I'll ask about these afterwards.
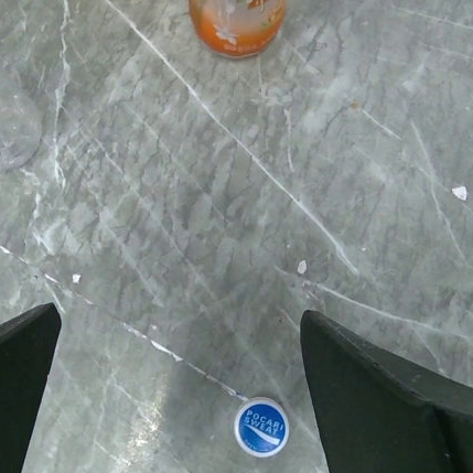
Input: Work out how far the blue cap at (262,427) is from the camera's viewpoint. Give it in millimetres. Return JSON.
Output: {"value_mm": 227}
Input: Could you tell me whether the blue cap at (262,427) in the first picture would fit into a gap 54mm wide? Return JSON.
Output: {"value": true}
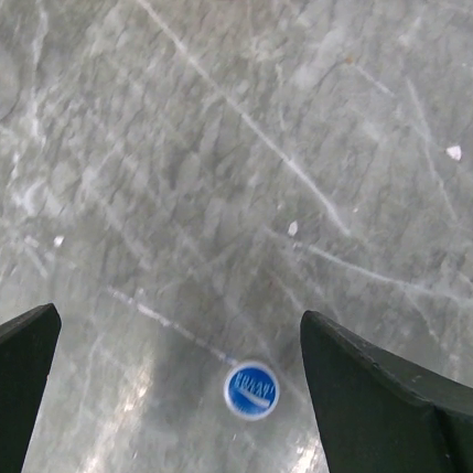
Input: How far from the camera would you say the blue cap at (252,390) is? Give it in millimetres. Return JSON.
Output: {"value_mm": 224}
